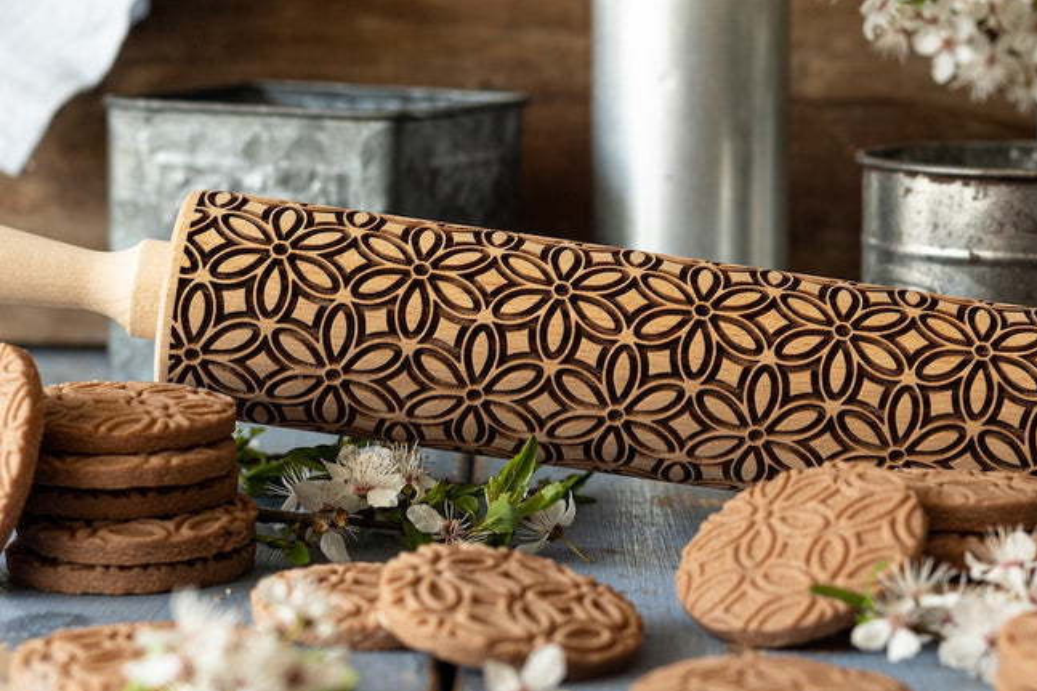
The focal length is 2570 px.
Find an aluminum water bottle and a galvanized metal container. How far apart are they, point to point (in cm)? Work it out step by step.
Aluminum water bottle: pixel (688, 26), depth ≈ 88.9 cm
Galvanized metal container: pixel (310, 156), depth ≈ 87.1 cm
Offset in the image plane ≈ 13.7 cm
Depth offset = 88.9 − 87.1 = 1.8 cm
Total distance = √(offset in the image plane² + depth offset²) = √(13.7² + 1.8²) = 13.8 cm
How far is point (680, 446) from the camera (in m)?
0.742
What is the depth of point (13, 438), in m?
0.658
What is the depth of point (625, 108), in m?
0.904
